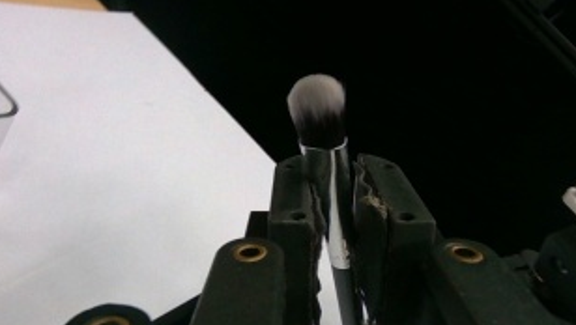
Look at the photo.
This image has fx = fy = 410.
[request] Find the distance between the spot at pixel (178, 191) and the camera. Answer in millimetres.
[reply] 324
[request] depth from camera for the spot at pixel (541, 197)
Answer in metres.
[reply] 0.926
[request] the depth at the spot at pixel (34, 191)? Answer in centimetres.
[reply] 24.4
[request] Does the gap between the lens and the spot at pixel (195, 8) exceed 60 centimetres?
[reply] yes
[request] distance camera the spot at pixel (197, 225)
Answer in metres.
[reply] 0.311
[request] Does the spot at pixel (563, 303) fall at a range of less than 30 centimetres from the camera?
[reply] yes
